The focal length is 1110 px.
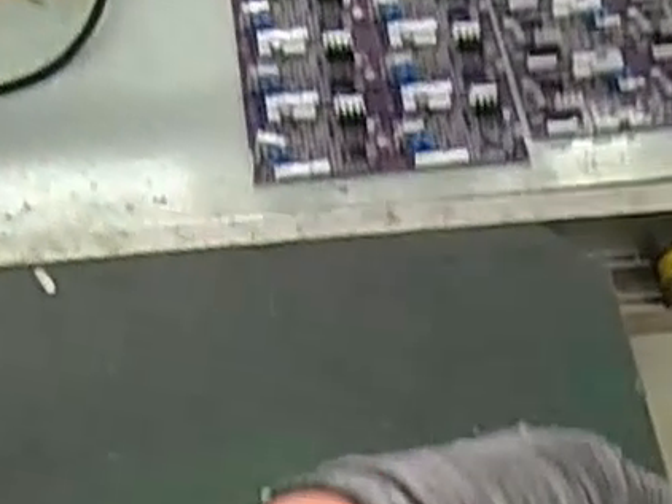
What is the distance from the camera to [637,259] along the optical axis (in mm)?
771

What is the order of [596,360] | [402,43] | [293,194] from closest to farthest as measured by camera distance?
[596,360]
[293,194]
[402,43]

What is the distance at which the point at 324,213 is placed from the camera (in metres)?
0.727

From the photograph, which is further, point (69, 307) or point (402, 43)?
point (402, 43)

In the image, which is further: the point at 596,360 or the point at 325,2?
the point at 325,2

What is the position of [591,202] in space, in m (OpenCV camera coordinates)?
(0.175, -0.034, 0.754)

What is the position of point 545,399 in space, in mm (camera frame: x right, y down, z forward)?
(118, 84, 618)

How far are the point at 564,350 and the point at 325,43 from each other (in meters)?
0.300

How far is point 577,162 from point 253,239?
22.8 centimetres

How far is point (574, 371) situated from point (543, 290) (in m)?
0.058

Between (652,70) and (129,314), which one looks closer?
(129,314)

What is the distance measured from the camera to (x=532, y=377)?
2.050 feet

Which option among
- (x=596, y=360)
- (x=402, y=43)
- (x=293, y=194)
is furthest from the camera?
(x=402, y=43)

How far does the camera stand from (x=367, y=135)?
0.759 meters

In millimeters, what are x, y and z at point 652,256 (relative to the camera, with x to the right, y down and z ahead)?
(220, 3, 766)

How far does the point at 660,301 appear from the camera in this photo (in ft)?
2.475

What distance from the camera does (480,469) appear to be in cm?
33.2

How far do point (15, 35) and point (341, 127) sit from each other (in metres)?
0.246

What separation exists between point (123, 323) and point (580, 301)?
0.906 ft

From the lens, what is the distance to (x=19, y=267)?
0.693 meters

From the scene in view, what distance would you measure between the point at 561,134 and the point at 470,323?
185mm

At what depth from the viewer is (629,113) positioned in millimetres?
778

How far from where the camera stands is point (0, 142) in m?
0.762
